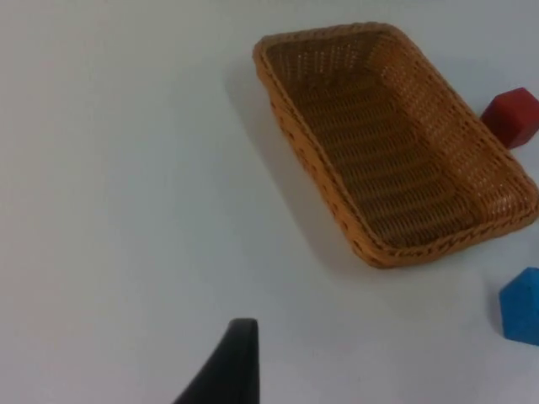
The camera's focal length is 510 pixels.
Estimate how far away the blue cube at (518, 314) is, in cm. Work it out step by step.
Actual span ≈ 5.9 cm
Opposite edges: (518, 274), (518, 342)
Apparent span = 342 - 274 = 68 px
Distance = focal length * actual span / apparent span = 510 * 5.9 / 68 = 44.2 cm
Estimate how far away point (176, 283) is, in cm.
43.8
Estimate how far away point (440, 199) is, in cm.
53.3
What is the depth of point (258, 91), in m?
0.598
